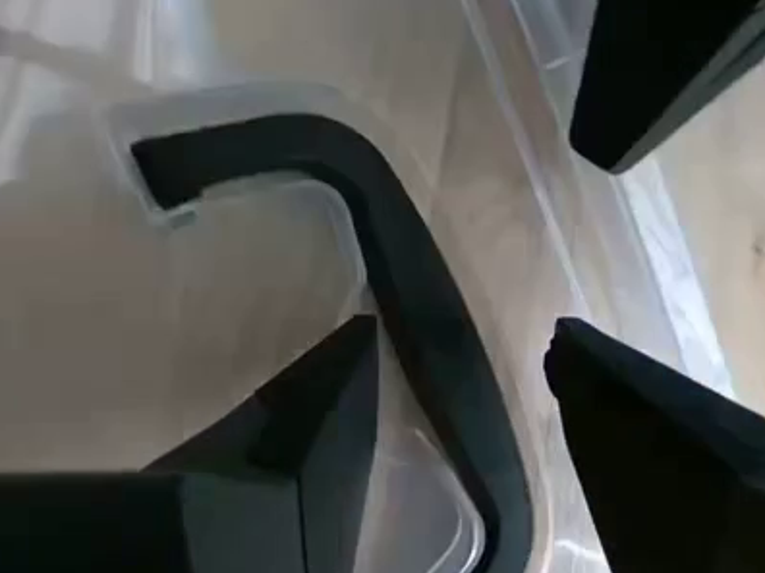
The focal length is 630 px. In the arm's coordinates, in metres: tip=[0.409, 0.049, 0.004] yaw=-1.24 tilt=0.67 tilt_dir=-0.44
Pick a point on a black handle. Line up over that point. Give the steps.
Black handle: pixel (396, 253)
Where the gripper would land: (435, 336)
Error right in the picture: about -0.007 m
Error up in the picture: about 0.015 m
Picture right, in the arm's axes = (cos(yaw), sin(yaw)) = (cos(-1.24), sin(-1.24)) = (0.325, -0.946)
Picture up, in the arm's axes = (-sin(yaw), cos(yaw)) = (0.946, 0.325)
Move = error right * picture right + error up * picture up = -0.007 * (0.325, -0.946) + 0.015 * (0.946, 0.325) = (0.012, 0.011) m
Goal = tip + move = (0.409, 0.049) + (0.012, 0.011) = (0.421, 0.060) m
Distance to move = sqrt(0.012^2 + 0.011^2) = 0.016 m
Lined up before moving (within 0.02 m)? 0.016 < 0.02, so yes
